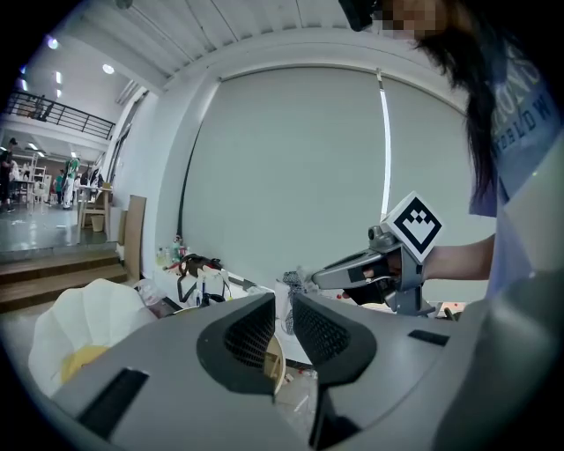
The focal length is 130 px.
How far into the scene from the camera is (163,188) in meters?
0.944

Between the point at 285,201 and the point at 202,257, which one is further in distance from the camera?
the point at 202,257

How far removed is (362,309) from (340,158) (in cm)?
91.0

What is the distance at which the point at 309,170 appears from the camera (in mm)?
827

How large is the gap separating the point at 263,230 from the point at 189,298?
2.651 ft

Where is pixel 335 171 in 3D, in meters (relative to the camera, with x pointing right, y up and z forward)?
(0.326, 0.352, 0.784)

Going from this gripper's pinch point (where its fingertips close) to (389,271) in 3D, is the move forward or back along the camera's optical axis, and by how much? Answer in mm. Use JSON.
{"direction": "forward", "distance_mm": 38}

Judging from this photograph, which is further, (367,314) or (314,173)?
(314,173)

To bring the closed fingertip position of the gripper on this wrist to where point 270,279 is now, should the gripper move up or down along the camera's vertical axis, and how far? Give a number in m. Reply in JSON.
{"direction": "down", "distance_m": 0.337}

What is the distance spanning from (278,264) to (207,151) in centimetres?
120.6

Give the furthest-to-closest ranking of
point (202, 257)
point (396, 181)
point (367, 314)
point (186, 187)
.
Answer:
point (186, 187) > point (202, 257) > point (396, 181) > point (367, 314)

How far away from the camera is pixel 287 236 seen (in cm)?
88.2

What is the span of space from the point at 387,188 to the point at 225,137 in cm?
134.1

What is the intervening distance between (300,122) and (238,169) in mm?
593

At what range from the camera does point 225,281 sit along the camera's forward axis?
84.7cm

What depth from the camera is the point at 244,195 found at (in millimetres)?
963

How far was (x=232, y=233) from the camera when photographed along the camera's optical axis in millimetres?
1005

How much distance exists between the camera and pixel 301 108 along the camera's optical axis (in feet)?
2.685

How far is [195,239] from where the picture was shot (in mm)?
1131

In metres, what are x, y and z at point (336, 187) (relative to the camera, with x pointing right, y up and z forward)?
(0.326, 0.246, 0.787)

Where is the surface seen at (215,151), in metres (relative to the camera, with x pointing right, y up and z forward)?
(-0.625, 0.687, 1.040)

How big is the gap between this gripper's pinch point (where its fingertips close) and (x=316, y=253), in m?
0.760

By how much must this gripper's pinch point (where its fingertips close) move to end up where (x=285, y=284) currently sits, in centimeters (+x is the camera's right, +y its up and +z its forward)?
(0.3, -30.8, 68.1)

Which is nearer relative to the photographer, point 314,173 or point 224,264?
point 314,173

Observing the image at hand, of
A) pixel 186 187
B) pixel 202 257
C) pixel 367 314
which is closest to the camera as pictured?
pixel 367 314

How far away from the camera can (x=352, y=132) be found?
0.738 metres

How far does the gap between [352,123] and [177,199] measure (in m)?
1.649
